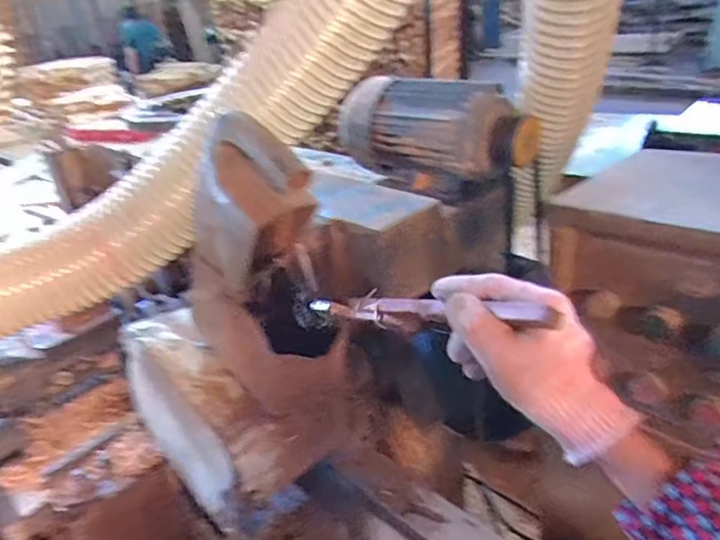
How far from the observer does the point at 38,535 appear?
2.716 feet

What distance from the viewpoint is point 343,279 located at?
80.2 cm

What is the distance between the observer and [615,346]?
55.4cm

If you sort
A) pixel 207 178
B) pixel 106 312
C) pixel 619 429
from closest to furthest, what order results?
pixel 619 429 → pixel 207 178 → pixel 106 312

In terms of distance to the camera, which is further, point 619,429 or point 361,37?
point 361,37

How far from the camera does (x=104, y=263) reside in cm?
71.8

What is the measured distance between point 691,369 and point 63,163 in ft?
5.07

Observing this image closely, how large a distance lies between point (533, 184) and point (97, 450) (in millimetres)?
862

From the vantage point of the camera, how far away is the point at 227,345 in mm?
684

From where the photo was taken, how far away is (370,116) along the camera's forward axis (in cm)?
95.9

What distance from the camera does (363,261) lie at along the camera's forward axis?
781mm

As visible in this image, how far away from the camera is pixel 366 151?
3.279 ft

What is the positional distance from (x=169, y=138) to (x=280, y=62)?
0.685ft

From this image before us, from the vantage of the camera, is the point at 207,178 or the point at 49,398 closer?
the point at 207,178

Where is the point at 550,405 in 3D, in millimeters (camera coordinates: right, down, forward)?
(126, 90, 351)

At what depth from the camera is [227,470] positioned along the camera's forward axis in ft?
2.08

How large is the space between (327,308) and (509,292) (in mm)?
223

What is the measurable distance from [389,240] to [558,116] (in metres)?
0.38

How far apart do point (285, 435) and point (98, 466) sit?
376 millimetres

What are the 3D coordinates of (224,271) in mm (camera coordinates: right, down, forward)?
(-165, 2, 645)

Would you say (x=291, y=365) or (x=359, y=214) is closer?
(x=291, y=365)

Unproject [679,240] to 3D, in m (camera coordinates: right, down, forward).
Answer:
(0.287, -0.027, 0.477)

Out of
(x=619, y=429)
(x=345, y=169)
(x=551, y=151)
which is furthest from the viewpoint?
(x=345, y=169)
